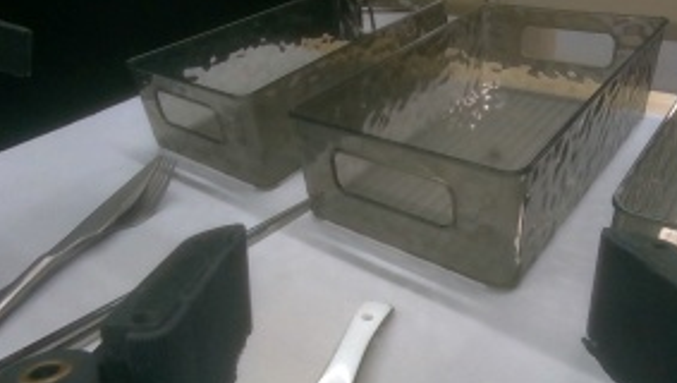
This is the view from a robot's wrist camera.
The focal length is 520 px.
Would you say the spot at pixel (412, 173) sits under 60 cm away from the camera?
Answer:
Yes
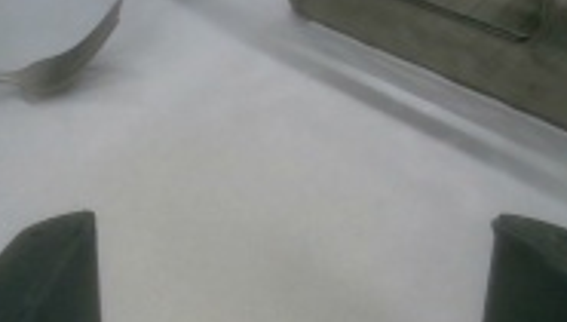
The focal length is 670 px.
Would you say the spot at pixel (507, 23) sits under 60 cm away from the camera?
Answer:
Yes
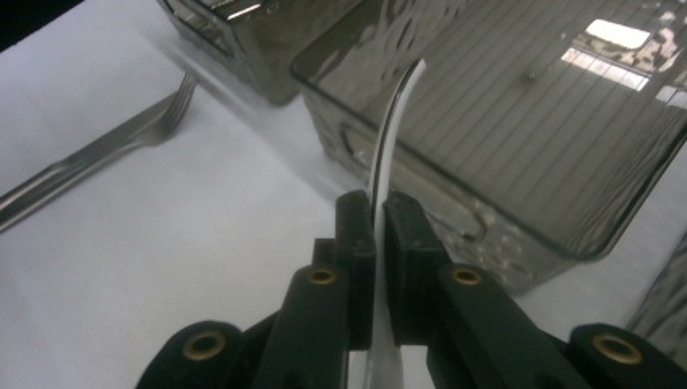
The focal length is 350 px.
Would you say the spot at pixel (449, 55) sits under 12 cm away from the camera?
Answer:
No
